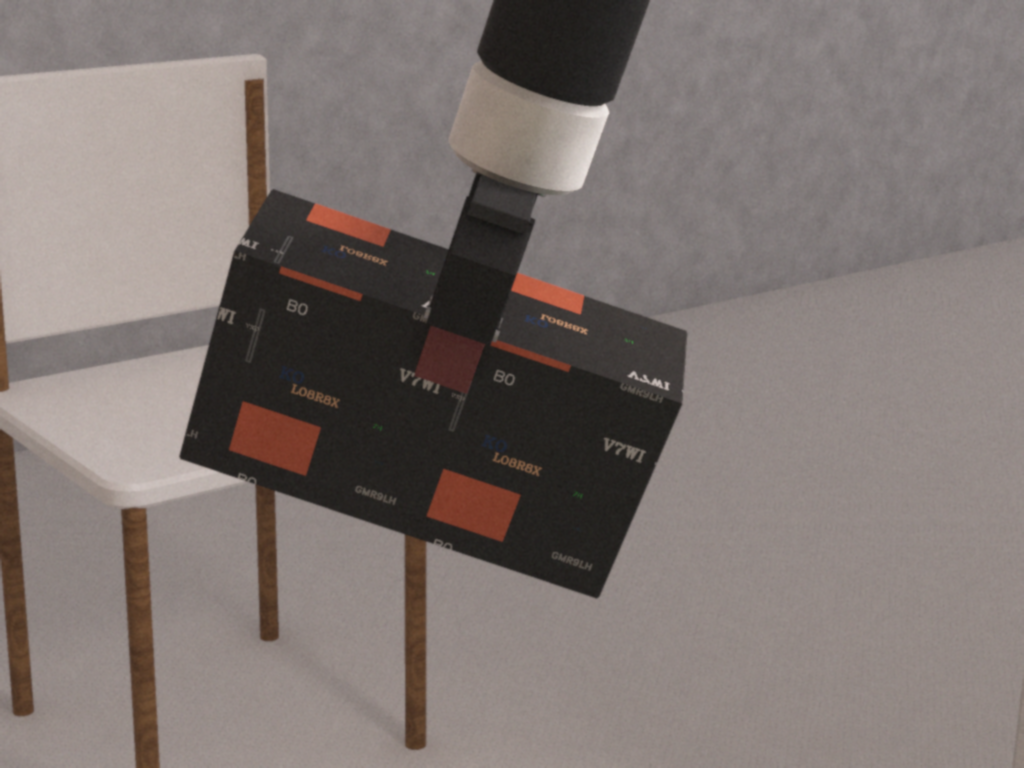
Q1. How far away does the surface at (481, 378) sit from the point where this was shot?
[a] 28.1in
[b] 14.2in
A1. a

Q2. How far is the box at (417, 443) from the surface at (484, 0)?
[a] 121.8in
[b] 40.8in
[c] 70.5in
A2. a

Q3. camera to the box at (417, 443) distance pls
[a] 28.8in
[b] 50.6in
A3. a

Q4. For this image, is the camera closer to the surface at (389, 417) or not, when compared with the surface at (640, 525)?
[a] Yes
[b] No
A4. a

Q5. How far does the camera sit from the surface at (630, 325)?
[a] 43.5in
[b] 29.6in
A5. b

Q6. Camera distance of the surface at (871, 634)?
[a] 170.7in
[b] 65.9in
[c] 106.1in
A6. c

